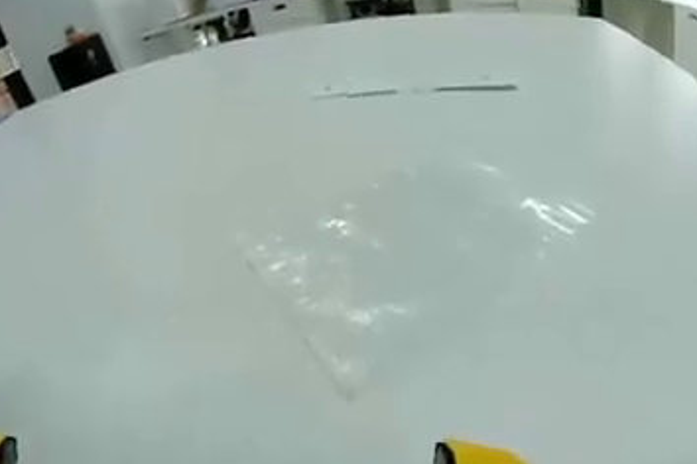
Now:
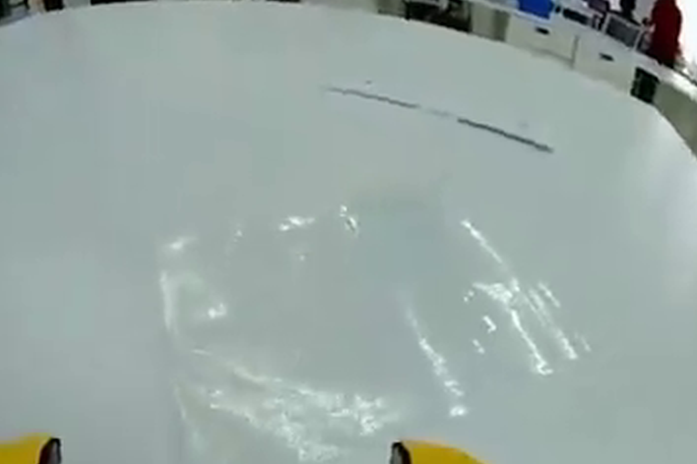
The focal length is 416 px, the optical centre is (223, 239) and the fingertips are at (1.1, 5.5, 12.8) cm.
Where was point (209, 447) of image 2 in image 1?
[350, 364]
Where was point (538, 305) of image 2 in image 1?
[572, 216]
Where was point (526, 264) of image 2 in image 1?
[543, 185]
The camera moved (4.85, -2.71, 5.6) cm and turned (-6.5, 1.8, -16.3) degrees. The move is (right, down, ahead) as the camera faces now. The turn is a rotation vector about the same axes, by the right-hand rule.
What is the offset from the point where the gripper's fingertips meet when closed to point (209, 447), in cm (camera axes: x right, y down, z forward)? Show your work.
Match in image 1: (350, 364)
Lens distortion: significant, but it mostly cancels in the depth
Corrected for the turn = (350, 364) rotated by (6.5, -1.8, 16.3) degrees = (300, 341)
Shift in y = 341 - 447 = -106 px
Pixels from centre = 341 - 239 = 102 px
Depth = (focal length × move down - pixels from centre × move ahead) / shift = (416 × (-2.71) - 102 × 5.6) / (-106) = (-1127.36 - 571.2) / (-106) = -1698.56 / (-106) = 16.0 cm
Right of the camera ≈ -0.6 cm
Down from the camera ≈ 8.8 cm
From the fingertips = (right, down, depth) - fingertips = (-0.6, 8.8, 16.0) - (1.1, 5.5, 12.8) = (-1.7, 3.3, 3.2) cm
Is that point where the fingertips would close? no
